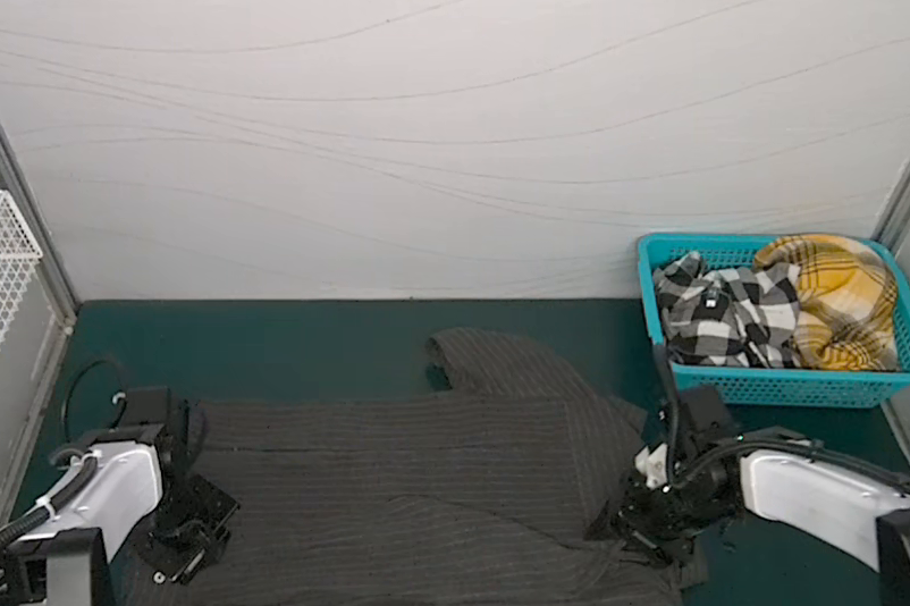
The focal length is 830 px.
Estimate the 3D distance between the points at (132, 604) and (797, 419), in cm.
85.8
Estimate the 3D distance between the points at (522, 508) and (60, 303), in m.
0.757
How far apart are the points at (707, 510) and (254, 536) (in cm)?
51.2
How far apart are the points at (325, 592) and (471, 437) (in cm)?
28.2
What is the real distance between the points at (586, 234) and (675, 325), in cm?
19.8
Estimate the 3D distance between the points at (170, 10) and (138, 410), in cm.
46.6
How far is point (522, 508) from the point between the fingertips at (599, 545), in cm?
10.7
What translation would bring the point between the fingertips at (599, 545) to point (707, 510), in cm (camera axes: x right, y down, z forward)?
7.4, -6.4, -14.9
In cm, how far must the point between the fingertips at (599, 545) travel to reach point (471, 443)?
21.9
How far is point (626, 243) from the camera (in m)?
1.204
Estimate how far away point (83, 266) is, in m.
1.221
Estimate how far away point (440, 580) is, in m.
0.948
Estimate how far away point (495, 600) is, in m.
0.922
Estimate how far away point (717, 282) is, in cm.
114.4
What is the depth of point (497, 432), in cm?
109.5
